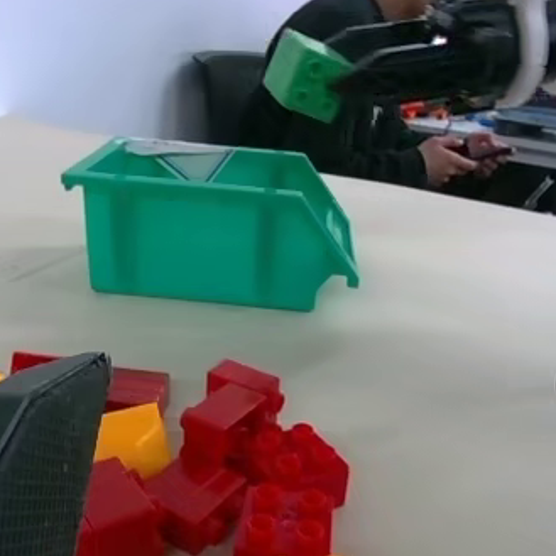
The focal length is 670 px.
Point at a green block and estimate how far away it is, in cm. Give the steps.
Position in the image: (301, 73)
Opposite edges: (294, 109), (322, 44)
Span in pixels = sqrt((322 - 294)^2 + (109 - 44)^2) = 71 px
Actual span: about 3.5 cm
Distance from the camera = focal length * actual span / span in pixels = 670 * 3.5 / 71 = 33.0 cm
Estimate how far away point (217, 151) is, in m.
0.475
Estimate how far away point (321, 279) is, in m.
0.413
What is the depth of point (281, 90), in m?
0.351
